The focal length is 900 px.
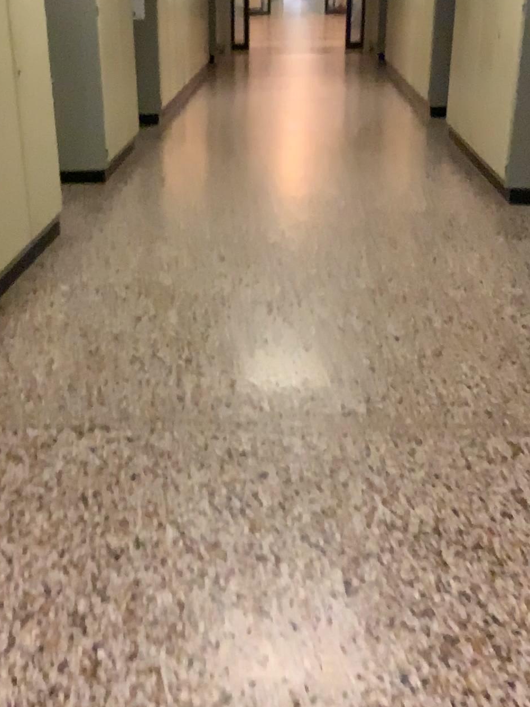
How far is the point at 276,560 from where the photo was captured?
7.59 feet

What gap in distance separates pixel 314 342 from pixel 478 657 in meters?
1.82

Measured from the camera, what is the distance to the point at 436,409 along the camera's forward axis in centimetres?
310

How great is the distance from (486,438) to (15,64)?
270cm

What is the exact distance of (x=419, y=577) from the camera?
2.25 m

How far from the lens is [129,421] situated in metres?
3.01

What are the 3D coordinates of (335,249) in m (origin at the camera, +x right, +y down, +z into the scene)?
(0.37, -0.55, 4.77)

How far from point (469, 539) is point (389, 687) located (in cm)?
59

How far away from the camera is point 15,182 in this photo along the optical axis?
4085mm

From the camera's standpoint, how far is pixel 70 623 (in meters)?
2.08

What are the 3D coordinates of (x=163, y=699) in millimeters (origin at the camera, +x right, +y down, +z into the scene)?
(-211, 710, 1879)

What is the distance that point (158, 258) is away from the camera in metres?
4.65

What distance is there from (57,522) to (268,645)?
73 centimetres

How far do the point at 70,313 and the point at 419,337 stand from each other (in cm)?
150

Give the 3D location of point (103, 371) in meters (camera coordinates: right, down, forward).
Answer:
(-0.61, 0.07, 3.38)

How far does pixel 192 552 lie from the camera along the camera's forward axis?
2.34 metres

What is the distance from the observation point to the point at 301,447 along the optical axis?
286 centimetres
